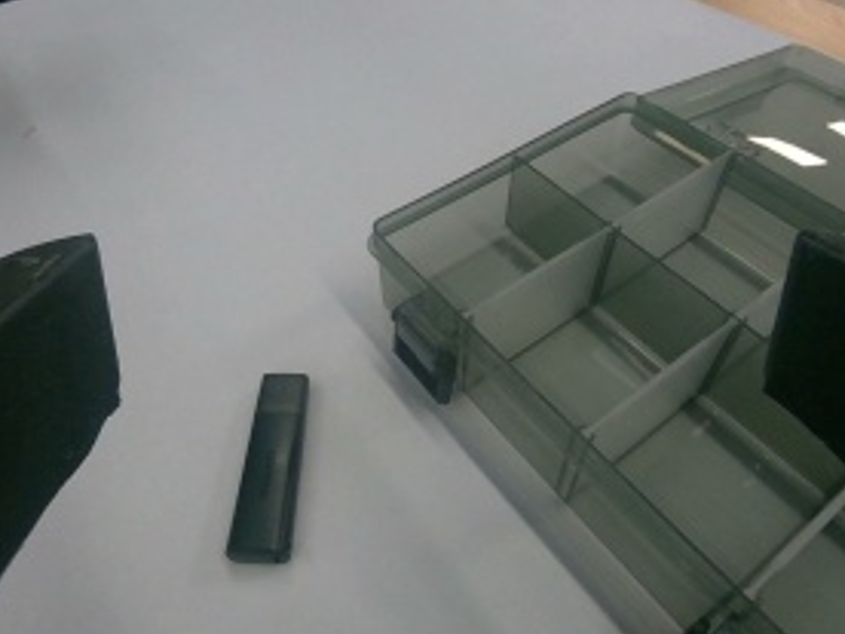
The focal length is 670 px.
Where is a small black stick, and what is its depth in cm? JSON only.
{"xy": [267, 467], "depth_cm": 20.2}
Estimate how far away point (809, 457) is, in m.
0.20
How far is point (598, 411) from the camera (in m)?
0.22
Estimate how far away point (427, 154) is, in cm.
31.1
